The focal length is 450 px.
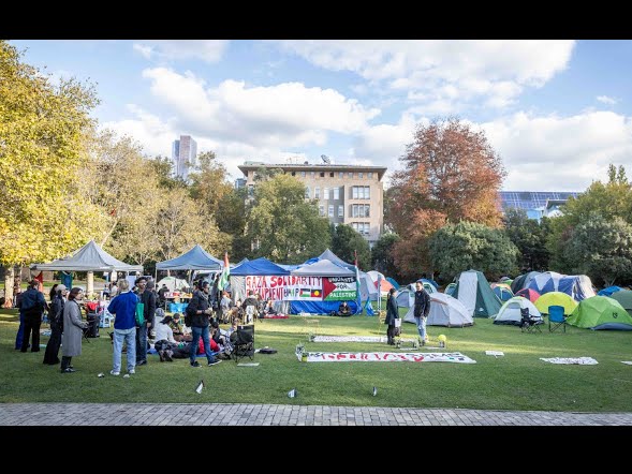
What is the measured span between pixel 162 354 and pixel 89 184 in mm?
19128

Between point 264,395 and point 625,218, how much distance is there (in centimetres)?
3431

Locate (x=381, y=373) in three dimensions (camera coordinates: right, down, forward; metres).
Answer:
(1.30, 2.71, 8.97)

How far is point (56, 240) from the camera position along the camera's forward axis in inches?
606

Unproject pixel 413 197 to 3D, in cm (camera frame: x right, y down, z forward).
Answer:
(761, -305, 3509)

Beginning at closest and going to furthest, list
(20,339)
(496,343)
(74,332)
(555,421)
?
1. (555,421)
2. (74,332)
3. (20,339)
4. (496,343)

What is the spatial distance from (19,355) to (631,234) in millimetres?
33013

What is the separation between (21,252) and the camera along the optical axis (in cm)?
1338

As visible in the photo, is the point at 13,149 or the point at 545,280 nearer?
the point at 13,149

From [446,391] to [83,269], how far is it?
13.2 metres

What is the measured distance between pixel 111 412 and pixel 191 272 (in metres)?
25.8

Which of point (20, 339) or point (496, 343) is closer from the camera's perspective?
point (20, 339)

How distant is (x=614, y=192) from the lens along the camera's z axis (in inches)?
1357

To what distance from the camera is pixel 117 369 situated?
348 inches

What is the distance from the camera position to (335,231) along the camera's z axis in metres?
49.4

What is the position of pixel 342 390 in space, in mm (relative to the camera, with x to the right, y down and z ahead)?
(456, 2607, 7680)

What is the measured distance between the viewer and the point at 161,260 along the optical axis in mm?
36437

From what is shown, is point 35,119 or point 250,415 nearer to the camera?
point 250,415

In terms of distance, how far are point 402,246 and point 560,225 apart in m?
14.3

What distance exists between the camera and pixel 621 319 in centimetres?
1674

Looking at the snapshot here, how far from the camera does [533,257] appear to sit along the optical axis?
4374 centimetres

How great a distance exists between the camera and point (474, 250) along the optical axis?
30.0 m

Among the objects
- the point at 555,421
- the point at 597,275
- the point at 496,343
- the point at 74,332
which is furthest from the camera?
the point at 597,275
